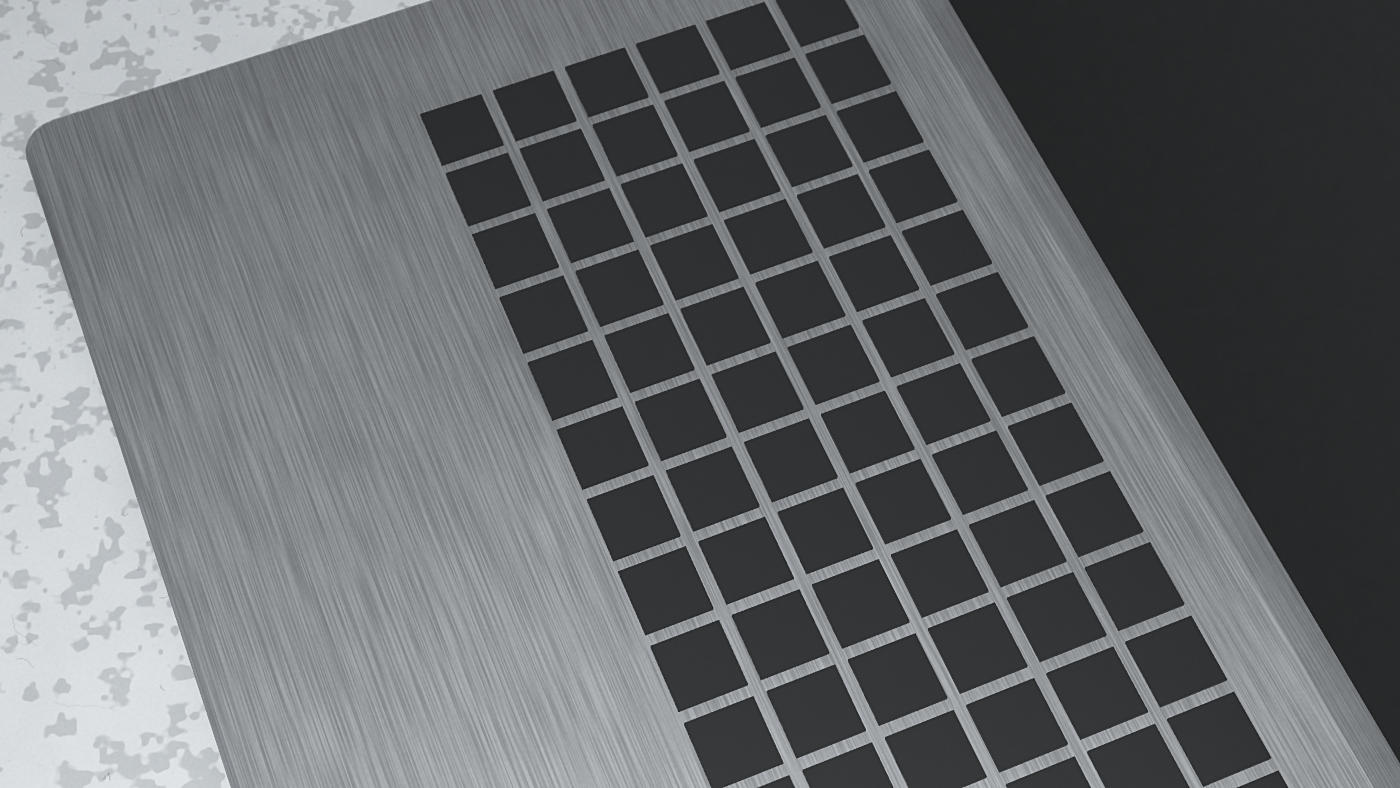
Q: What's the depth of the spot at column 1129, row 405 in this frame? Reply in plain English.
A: The estimated depth of the spot at column 1129, row 405 from the camera is 514 millimeters.
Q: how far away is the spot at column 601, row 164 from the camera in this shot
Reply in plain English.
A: Relative to the camera, the spot at column 601, row 164 sits at a depth of 546 millimeters.
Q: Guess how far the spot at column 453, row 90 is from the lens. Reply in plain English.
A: The photo places the spot at column 453, row 90 at a depth of 557 millimeters.
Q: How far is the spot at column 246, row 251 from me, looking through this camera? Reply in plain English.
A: The camera's distance to the spot at column 246, row 251 comes out to 534 millimeters.
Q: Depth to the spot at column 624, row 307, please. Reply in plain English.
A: Looking through the camera, the spot at column 624, row 307 is about 525 millimeters away.
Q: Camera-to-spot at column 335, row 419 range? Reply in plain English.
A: In camera coordinates, the spot at column 335, row 419 has a depth of 512 millimeters.
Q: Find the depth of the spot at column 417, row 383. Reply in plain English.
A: The estimated depth of the spot at column 417, row 383 from the camera is 516 millimeters.
